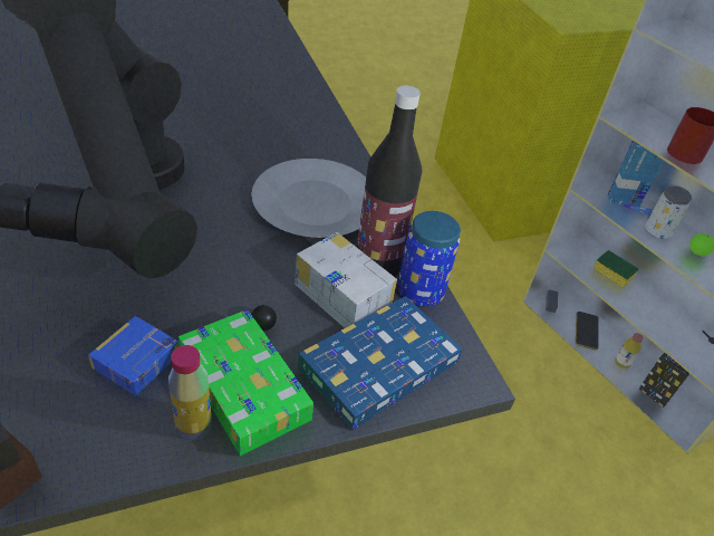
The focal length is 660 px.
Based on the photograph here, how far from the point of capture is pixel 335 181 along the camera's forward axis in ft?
3.868

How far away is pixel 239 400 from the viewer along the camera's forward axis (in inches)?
31.26

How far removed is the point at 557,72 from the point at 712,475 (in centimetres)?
128.1

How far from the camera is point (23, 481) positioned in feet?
2.360

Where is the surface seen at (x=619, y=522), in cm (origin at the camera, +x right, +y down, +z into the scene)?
(70.3, 67.9, 177.4)

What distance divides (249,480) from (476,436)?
0.659 m

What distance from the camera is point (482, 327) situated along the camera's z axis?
7.308 ft

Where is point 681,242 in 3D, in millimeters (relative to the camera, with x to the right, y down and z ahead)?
(906, -70, 1852)

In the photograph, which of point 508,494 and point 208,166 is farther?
point 508,494

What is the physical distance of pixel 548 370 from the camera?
212.5 cm

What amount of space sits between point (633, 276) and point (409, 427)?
4.845 ft

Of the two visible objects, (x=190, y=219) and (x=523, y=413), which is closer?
(x=190, y=219)

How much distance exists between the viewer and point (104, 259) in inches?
39.02

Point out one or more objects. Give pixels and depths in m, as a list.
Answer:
- ball (264, 316): 0.901 m
- jar (428, 257): 0.915 m
- box (378, 361): 0.868 m
- plate (310, 197): 1.144 m

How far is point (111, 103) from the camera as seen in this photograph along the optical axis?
850 mm

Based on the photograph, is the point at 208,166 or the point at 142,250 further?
the point at 208,166

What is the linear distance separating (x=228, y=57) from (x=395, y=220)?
0.752 m

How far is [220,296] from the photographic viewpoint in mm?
962
